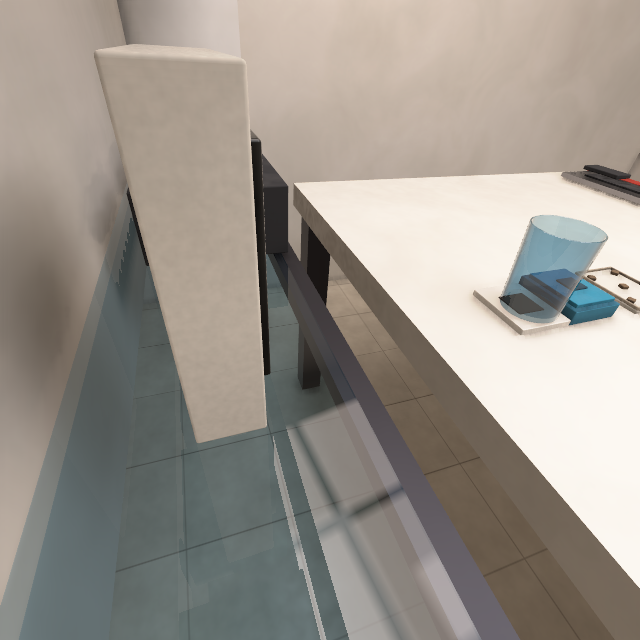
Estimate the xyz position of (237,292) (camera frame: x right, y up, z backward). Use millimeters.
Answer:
(-43, 14, -185)

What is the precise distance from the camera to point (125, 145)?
5.22 inches

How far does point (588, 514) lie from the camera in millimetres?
340

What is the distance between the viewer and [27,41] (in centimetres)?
31.4

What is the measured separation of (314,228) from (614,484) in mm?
812

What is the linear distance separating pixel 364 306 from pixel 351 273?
1.326 m

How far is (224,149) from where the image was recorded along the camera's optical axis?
14.4 cm

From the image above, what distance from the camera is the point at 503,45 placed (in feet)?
5.818

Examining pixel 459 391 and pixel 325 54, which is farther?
pixel 325 54

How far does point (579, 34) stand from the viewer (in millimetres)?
1861

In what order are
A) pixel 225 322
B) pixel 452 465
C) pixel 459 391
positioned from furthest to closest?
pixel 452 465
pixel 459 391
pixel 225 322

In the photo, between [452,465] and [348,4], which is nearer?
[452,465]

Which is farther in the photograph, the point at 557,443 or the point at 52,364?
the point at 557,443

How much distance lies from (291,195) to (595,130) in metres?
2.015

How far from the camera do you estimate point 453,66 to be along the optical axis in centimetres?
175.7

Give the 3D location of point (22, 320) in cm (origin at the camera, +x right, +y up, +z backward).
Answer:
(-19.6, 0.0, -23.4)

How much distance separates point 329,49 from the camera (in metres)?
1.553

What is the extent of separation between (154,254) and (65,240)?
0.238 meters

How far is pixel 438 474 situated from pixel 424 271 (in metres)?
0.892

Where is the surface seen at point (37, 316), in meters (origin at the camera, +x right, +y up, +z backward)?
(-0.202, 0.003, -0.254)

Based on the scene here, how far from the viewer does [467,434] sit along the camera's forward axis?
0.478 meters

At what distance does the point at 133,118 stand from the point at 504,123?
244.4 centimetres

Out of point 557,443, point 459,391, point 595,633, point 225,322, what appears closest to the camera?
point 225,322
